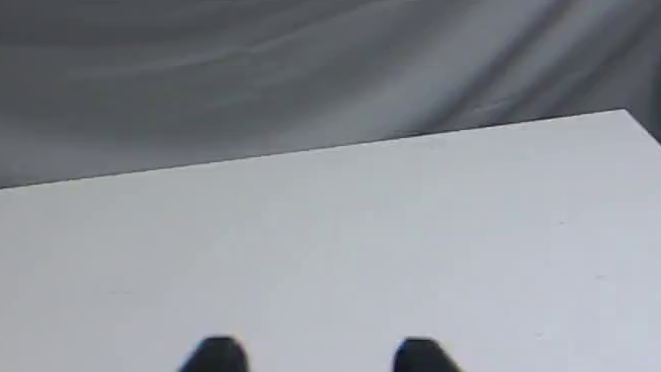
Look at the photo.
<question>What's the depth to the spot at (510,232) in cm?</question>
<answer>58.1</answer>
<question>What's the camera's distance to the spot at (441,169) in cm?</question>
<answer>67.2</answer>
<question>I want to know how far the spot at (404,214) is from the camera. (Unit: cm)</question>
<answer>61.7</answer>
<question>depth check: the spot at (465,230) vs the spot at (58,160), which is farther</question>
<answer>spot at (58,160)</answer>
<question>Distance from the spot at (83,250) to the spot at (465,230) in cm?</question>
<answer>25.3</answer>
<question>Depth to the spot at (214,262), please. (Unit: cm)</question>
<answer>58.2</answer>
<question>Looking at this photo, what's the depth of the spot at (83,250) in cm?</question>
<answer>61.1</answer>
